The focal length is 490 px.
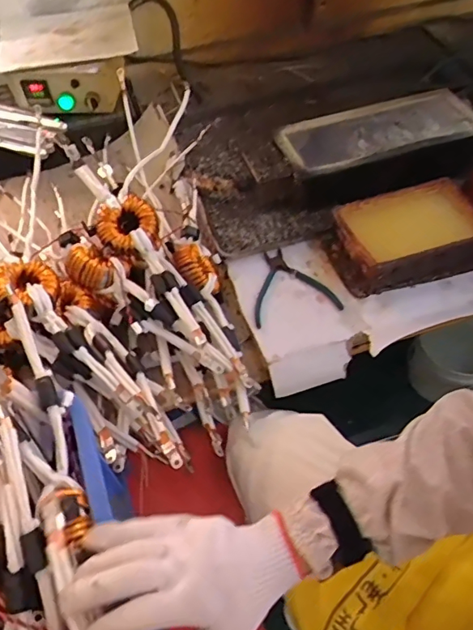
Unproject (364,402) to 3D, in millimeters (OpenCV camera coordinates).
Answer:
(403, 275, 1560)

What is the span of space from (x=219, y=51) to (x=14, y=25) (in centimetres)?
58.8

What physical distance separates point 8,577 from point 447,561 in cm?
41.5

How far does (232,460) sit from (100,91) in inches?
28.73

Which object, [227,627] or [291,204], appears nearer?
[227,627]

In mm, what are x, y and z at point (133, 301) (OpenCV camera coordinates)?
(-132, -17, 632)

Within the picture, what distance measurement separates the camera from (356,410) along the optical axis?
1577 millimetres

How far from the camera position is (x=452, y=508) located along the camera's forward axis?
1.255 ft

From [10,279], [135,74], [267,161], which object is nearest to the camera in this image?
[10,279]

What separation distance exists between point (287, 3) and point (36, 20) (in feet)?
1.949

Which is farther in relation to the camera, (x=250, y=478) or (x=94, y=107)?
(x=94, y=107)

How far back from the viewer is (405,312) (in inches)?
28.64

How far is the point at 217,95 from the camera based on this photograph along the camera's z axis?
1.130 meters

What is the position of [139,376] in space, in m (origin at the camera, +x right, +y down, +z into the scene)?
(-0.114, 0.073, 0.581)

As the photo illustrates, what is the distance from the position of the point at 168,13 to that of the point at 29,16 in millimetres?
271

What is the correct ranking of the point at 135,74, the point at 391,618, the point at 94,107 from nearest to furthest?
the point at 391,618 → the point at 94,107 → the point at 135,74

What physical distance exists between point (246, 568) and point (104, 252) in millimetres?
438

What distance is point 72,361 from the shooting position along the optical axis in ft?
1.925

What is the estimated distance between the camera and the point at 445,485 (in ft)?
1.248

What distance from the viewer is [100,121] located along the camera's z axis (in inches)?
38.36

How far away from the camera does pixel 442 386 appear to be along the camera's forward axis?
57.49 inches

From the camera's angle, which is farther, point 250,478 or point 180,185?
point 180,185

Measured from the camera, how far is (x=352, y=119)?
873 millimetres
